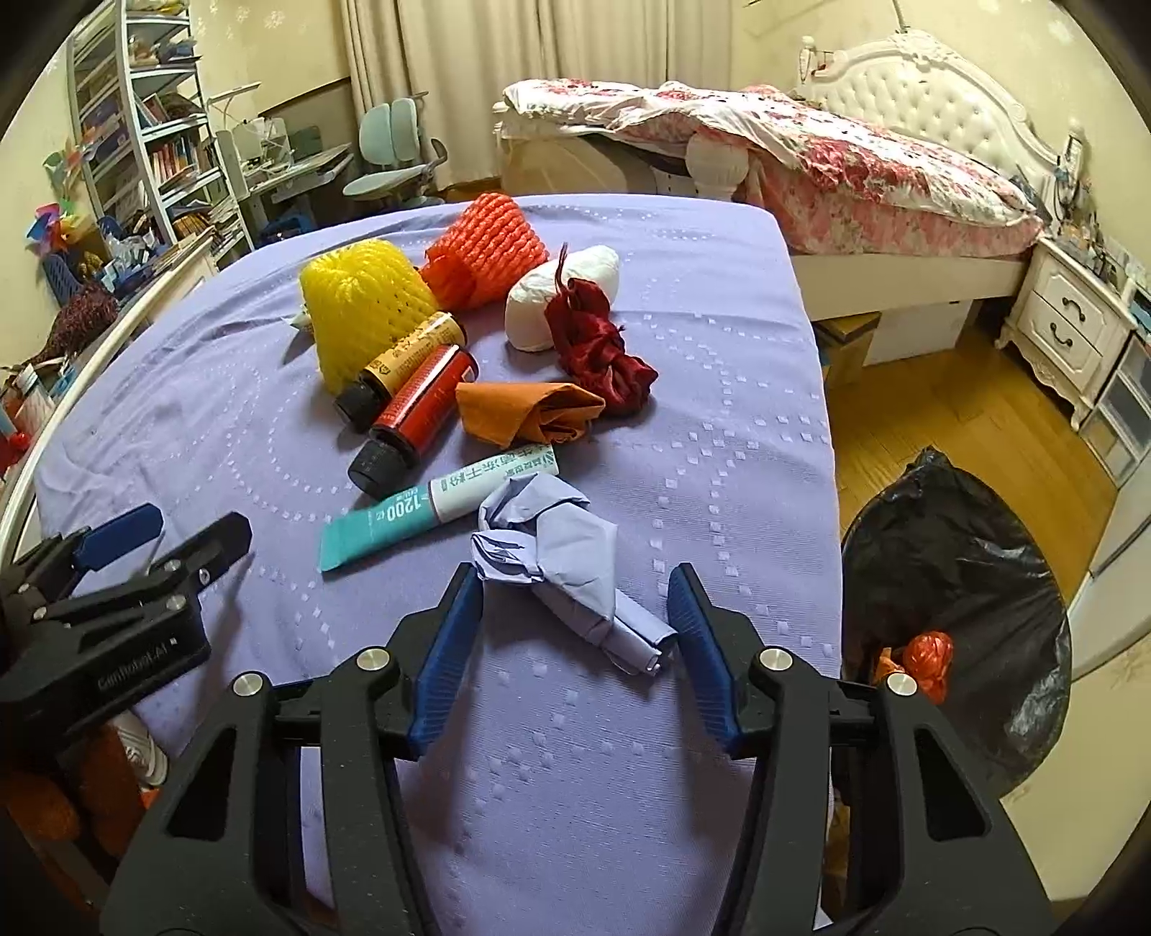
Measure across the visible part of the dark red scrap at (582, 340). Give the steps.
Real size ≈ 2.6 cm
Opposite edges: (559, 356), (611, 321)
Size in the image = √((611 - 559)² + (356 - 321)²) = 63 px
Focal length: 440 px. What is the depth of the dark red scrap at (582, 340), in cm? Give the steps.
Distance from the camera = focal length × real size / size in the image = 440 × 2.6 / 63 = 18.2 cm
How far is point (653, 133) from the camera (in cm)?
54.8
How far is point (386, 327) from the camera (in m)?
0.193
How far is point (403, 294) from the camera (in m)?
0.197
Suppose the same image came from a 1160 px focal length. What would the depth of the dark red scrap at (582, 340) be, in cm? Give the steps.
Distance from the camera = focal length × real size / size in the image = 1160 × 2.6 / 63 = 47.9 cm
